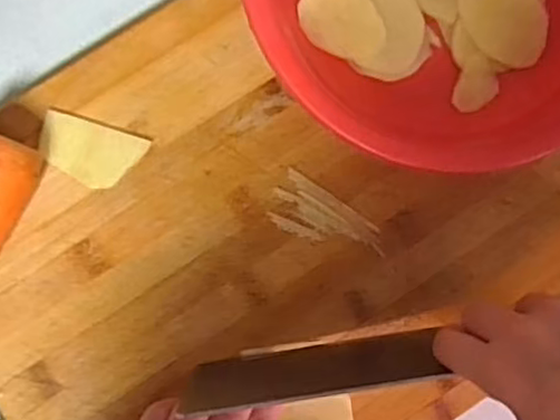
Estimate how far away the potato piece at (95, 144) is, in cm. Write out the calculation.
Opposite edges: (43, 117), (148, 152)
Real size ~ 6.4 cm
Apparent size = sqrt((148 - 43)**2 + (152 - 117)**2) = 111 px
Focal length ~ 720 px
Distance from the camera = focal length * real size / apparent size = 720 * 6.4 / 111 = 41.5 cm
